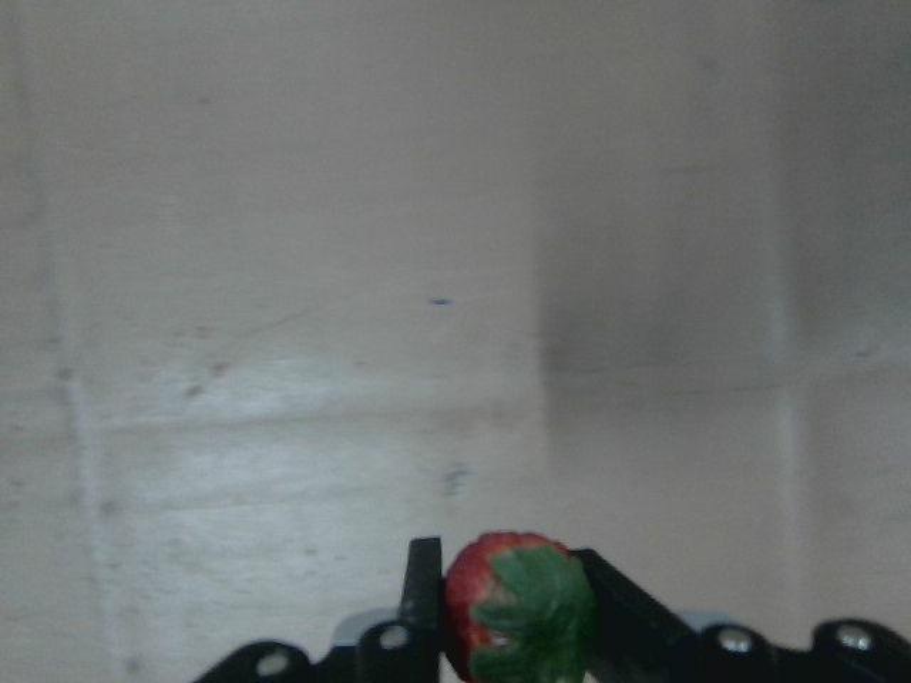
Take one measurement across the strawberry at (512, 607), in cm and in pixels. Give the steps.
True span ≈ 2.9 cm
Edges: (446, 607), (595, 607)
Apparent span = 595 - 446 = 149 px
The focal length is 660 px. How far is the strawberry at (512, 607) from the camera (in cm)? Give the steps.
Depth = focal length × true span / apparent span = 660 × 2.9 / 149 = 12.8 cm
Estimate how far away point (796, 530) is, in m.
0.228
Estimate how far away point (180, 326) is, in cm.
23.1
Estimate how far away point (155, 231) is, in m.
0.229
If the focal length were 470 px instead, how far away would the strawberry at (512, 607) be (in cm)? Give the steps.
Depth = focal length × true span / apparent span = 470 × 2.9 / 149 = 9.1 cm
